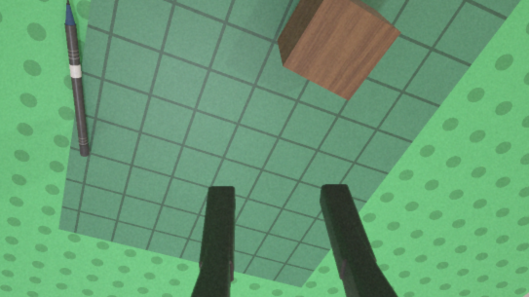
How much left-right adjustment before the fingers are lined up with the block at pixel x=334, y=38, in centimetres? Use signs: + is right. 4
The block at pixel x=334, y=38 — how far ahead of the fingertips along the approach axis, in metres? 0.11
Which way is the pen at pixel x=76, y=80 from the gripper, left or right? left
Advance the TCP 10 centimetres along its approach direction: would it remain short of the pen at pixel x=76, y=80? Yes
